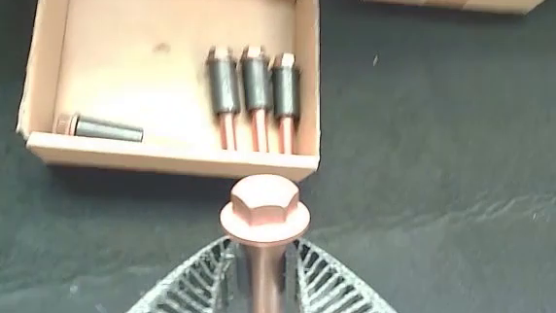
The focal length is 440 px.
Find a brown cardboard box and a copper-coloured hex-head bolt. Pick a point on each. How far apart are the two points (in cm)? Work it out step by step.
Brown cardboard box: pixel (128, 27), depth ≈ 27.4 cm
Copper-coloured hex-head bolt: pixel (256, 76), depth ≈ 28.3 cm
Difference across the image ≈ 8.2 cm
Depth difference = 28.3 − 27.4 = 0.9 cm
Distance = √(difference across the image² + depth difference²) = √(8.2² + 0.9²) = 8.2 cm
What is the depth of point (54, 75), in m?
0.248
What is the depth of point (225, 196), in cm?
27.4
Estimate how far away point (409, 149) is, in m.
0.332
